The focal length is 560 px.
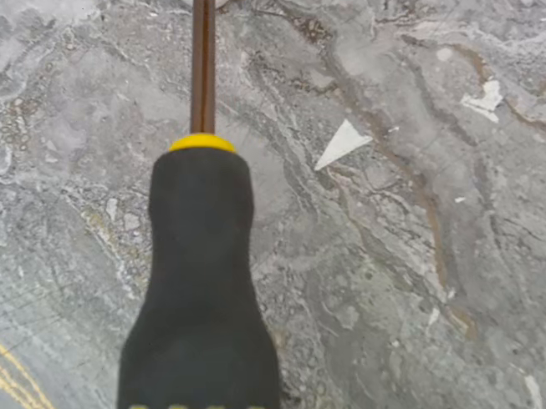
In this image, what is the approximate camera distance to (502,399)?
0.167 m

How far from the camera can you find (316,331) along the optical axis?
16.4 cm

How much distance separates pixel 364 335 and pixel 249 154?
0.059 metres

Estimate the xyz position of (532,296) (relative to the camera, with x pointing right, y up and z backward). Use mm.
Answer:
(72, -24, -175)

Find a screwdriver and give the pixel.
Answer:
(200, 275)

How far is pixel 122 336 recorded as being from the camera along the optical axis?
0.157 metres

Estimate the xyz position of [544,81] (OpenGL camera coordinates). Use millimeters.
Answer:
(85, 38, -193)

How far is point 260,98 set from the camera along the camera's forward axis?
0.180 metres

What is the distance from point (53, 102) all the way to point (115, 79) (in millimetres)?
21

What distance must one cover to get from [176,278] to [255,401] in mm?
21

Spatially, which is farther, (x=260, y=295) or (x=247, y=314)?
(x=260, y=295)

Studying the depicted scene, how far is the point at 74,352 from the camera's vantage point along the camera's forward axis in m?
0.155

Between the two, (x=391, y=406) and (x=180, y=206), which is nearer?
(x=180, y=206)

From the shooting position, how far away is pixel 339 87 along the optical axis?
18.4 cm

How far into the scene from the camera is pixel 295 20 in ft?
0.616

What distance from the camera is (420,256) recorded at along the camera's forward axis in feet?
0.569

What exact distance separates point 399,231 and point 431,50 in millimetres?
59
